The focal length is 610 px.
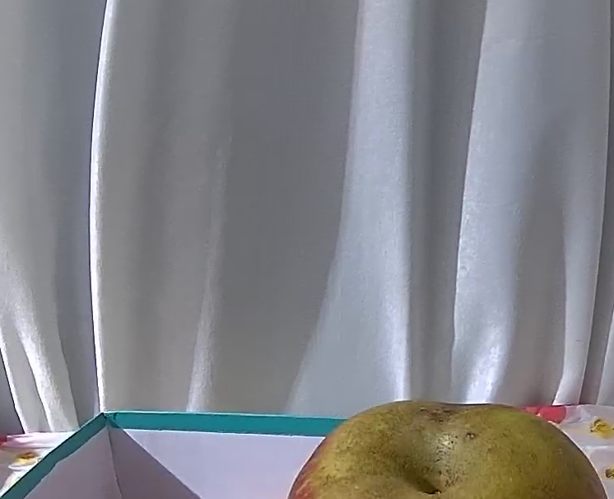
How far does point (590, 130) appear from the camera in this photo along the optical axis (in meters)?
0.520

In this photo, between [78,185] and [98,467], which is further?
[78,185]

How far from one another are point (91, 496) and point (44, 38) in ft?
1.314

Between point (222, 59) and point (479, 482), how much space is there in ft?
1.634

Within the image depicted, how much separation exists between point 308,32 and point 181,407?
37.4cm

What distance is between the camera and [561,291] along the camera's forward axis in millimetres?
561

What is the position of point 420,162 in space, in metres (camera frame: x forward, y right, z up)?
(0.553, 0.100, 0.081)

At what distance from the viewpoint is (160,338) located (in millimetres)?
575

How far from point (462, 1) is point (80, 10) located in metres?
0.350

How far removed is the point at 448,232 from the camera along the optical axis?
0.570 m

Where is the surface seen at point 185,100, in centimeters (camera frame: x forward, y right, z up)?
(53.2, -11.1, 13.4)

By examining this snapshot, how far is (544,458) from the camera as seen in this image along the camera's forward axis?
94mm

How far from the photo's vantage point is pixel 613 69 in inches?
20.37

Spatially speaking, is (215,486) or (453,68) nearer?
(215,486)

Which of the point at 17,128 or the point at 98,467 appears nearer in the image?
the point at 98,467

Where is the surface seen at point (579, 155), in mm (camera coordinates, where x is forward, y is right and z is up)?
(526, 244, 95)

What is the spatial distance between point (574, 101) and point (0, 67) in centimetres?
52.6

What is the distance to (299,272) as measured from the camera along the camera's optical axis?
1.899 feet

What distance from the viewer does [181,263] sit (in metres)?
0.560

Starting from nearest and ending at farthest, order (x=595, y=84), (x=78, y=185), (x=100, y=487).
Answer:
(x=100, y=487)
(x=595, y=84)
(x=78, y=185)

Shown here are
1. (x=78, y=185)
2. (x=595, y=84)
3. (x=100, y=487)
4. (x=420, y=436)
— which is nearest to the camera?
(x=420, y=436)

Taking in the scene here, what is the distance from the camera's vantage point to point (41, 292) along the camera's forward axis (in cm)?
55.9

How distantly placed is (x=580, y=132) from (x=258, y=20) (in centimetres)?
30.9
